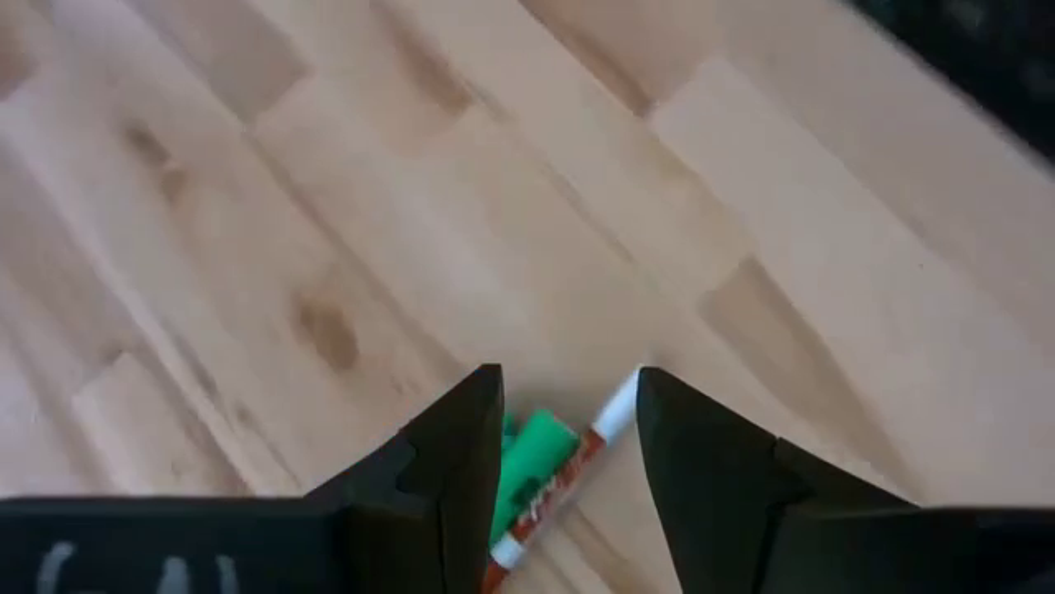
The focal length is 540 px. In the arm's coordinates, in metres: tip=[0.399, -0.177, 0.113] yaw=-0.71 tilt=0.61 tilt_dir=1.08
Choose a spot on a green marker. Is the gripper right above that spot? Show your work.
Green marker: pixel (536, 462)
Spot straight below the gripper: (597, 413)
Gap right in the image ≈ -0.022 m
Gap up in the image ≈ -0.017 m
Image right, in the arm's axes = (cos(yaw), sin(yaw)) = (cos(-0.71), sin(-0.71)) = (0.758, -0.652)
Image up, in the arm's axes = (-sin(yaw), cos(yaw)) = (0.652, 0.758)
Move = gap right · image right + gap up · image up = -0.022 · (0.758, -0.652) + (-0.017) · (0.652, 0.758) = (-0.028, 0.001) m
Goal = tip + move = (0.399, -0.177) + (-0.028, 0.001) = (0.371, -0.176) m
Distance to move = √((-0.028)² + 0.001²) = 0.028 m
Lined up (within 0.02 m)? 0.028 ≥ 0.02, so no
